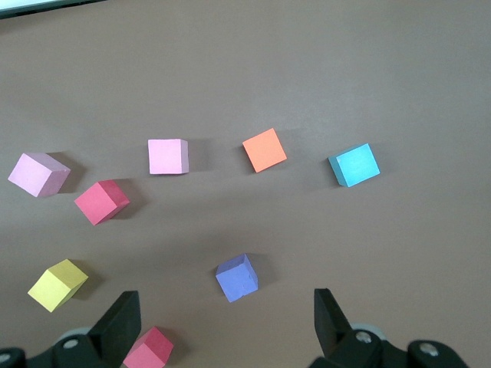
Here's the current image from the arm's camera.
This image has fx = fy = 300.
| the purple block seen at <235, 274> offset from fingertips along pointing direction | 36.6 cm |
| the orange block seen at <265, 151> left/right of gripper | right |
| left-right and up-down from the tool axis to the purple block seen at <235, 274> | 0.6 cm to the left / 14.6 cm down |
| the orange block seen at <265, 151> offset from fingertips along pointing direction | 36.7 cm |
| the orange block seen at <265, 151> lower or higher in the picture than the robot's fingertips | higher |
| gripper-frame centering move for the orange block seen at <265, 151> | 4.5 cm to the right / 7.7 cm up |
